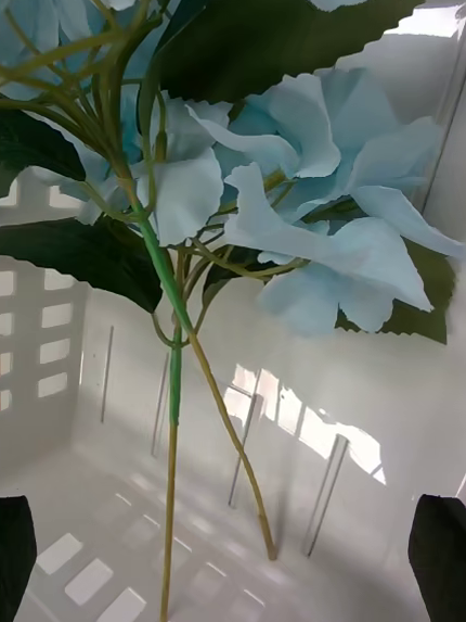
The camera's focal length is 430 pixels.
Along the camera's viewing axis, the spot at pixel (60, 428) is 30.8 cm out.
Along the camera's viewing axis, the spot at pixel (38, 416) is 29.0 cm out.
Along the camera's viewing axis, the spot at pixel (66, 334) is 28.5 cm out.
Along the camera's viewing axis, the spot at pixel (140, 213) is 13.0 cm out.
